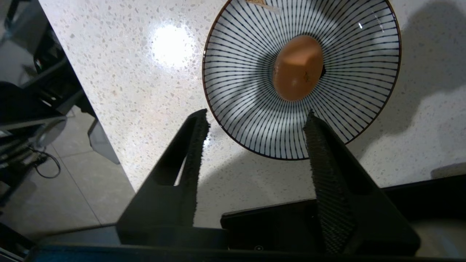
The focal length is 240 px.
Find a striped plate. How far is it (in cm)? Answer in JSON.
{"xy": [236, 72], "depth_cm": 24.6}
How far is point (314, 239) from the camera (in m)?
0.350
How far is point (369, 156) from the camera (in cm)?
30.0
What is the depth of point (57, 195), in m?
1.311
